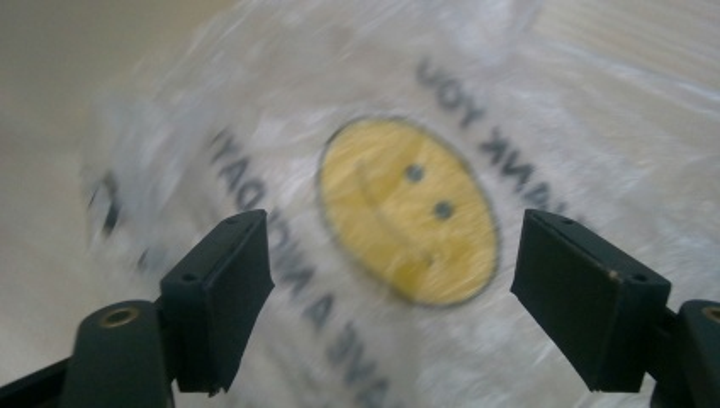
**Question:** Does the surface at (x=646, y=325) appear deeper in the image than the surface at (x=343, y=17)?
**Answer:** no

**Question:** Does the surface at (x=22, y=153) appear deeper in the image than the surface at (x=522, y=43)?
**Answer:** no

**Question:** Depth to the surface at (x=523, y=119), please. In millimeters, please. Number only.
**Answer:** 185

**Question:** What's the range from the camera to the surface at (x=493, y=111)? In millimeters, please. Number only.
**Answer:** 186

**Question:** Find the real distance, not the image one, between the surface at (x=522, y=43) and the surface at (x=22, y=153). In millimeters, please. Number only.
**Answer:** 250

**Question:** How far back from the lens is the surface at (x=627, y=243)? In millimeters, please. Number only.
**Answer:** 165

